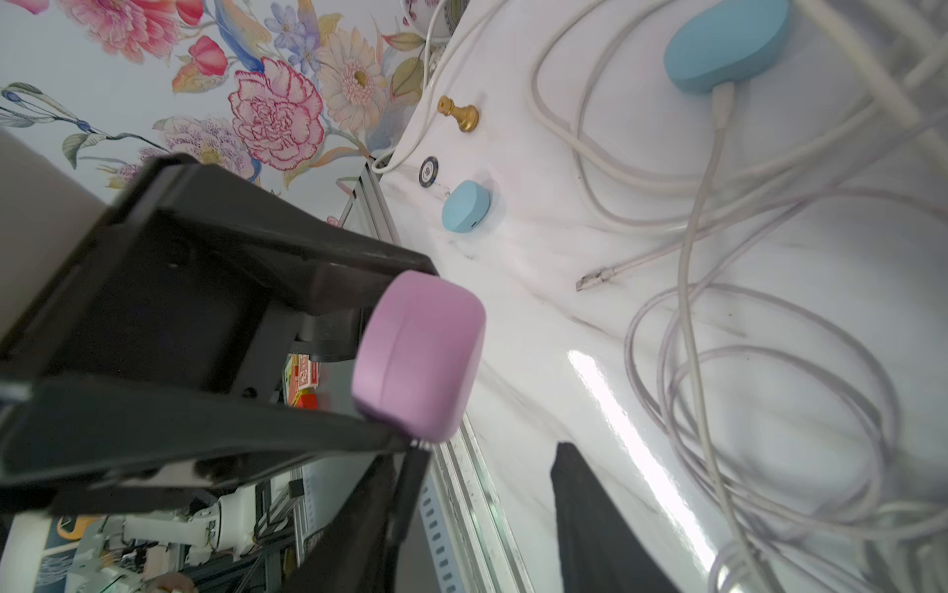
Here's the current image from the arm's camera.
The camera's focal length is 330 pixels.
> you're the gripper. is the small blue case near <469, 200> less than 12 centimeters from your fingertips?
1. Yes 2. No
2
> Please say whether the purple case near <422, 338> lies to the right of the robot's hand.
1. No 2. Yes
1
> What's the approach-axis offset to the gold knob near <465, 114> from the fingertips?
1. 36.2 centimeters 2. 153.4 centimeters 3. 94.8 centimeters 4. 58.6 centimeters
1
